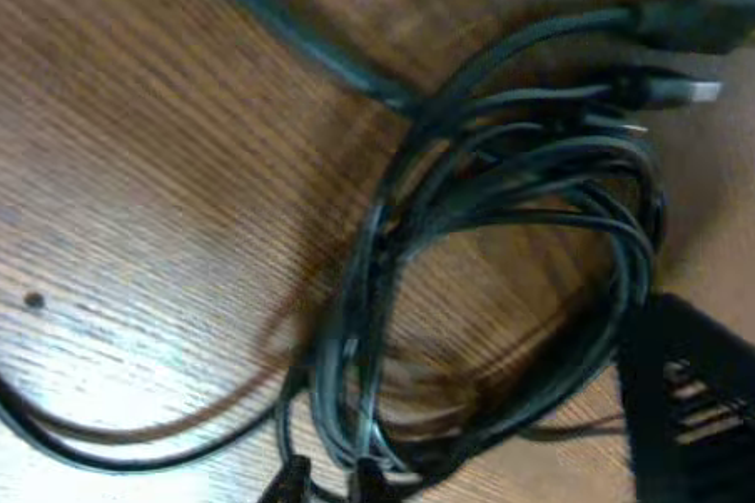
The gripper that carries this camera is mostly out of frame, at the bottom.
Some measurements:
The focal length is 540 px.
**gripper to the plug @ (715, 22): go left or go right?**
right

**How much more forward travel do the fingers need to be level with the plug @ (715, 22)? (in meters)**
about 0.067 m

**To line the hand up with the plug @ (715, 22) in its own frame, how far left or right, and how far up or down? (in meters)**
right 0.086 m / up 0.074 m

